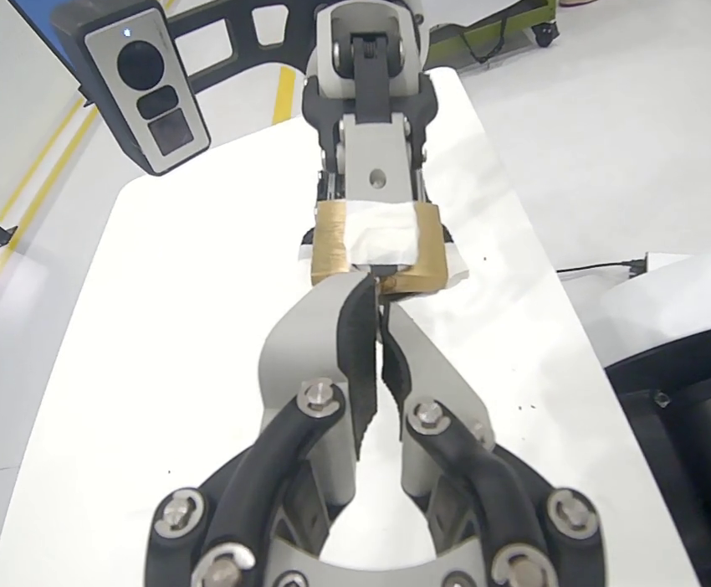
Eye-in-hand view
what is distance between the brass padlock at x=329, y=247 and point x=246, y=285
36.4 cm
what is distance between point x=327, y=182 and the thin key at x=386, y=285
7.6 cm
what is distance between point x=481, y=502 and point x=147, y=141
18.7 cm
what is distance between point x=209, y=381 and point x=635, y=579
38.6 cm
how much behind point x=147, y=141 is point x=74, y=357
32.8 cm
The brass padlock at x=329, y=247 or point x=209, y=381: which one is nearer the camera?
the brass padlock at x=329, y=247
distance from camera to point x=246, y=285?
47.9 cm
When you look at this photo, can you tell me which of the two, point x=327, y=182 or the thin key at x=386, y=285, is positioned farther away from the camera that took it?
point x=327, y=182
